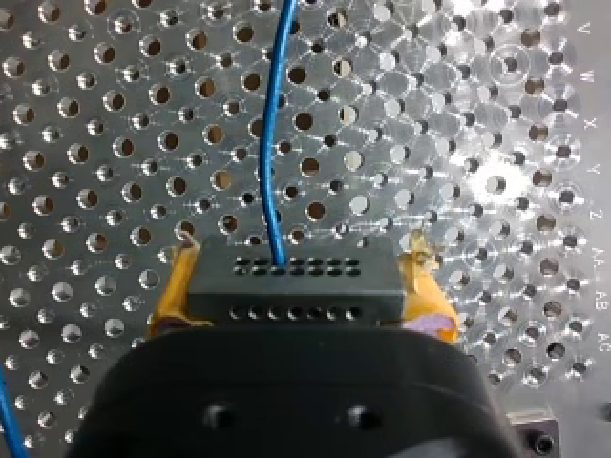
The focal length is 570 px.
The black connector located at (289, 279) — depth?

About 114 mm.

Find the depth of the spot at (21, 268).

Estimated at 258 mm.

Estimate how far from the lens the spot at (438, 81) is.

About 247 mm.

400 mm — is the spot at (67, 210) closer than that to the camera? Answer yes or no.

yes

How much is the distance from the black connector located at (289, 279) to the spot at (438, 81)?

Roughly 164 mm in a straight line.

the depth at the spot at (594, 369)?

It's roughly 267 mm from the lens.

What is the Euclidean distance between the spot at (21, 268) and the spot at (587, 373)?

Looks like 263 mm.

